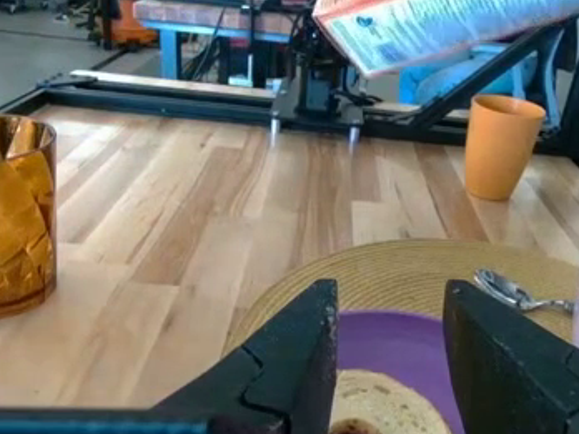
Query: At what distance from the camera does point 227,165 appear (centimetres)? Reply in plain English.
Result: From where the picture was taken, point 227,165 is about 62.1 cm away.
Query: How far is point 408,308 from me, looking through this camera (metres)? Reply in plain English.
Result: The z-distance from the camera to point 408,308 is 0.399 m.
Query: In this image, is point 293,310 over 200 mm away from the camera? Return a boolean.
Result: false
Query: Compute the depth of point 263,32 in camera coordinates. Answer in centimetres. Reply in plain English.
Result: Along the camera's viewing axis, point 263,32 is 178.0 cm out.
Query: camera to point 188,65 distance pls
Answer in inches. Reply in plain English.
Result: Seen from the camera, point 188,65 lies at a depth of 75.5 in.
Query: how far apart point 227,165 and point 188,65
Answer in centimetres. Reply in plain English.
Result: Measured point to point, point 227,165 and point 188,65 are 140.7 cm apart.
